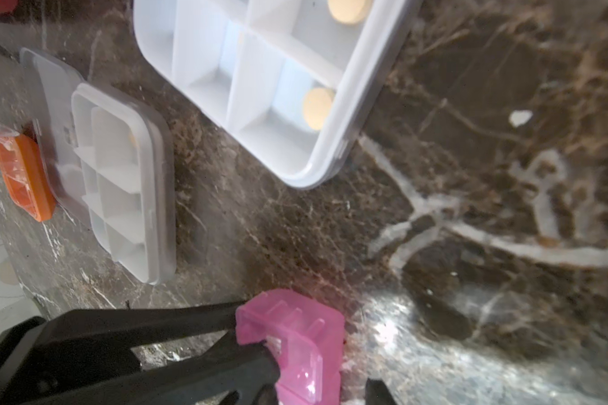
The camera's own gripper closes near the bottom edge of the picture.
The pink pillbox at column 302, row 355: how do the jaws need to move on all three axes to get there (centimeters)? Answer: 0.8 cm left, 0.1 cm up, 1.5 cm forward
